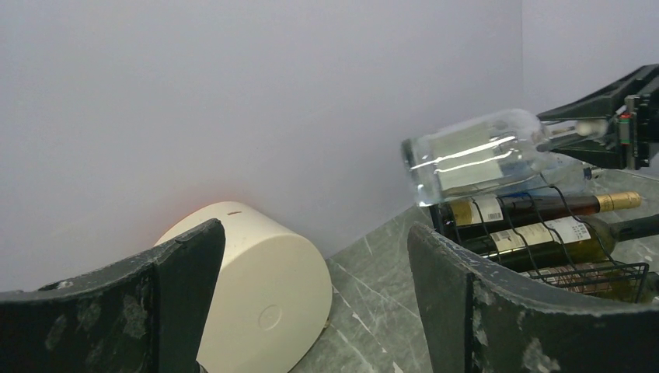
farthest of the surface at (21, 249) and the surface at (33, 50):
the surface at (21, 249)
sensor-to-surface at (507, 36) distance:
74.7 centimeters
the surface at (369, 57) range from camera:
61.9 centimeters
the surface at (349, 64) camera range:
60.7 centimeters
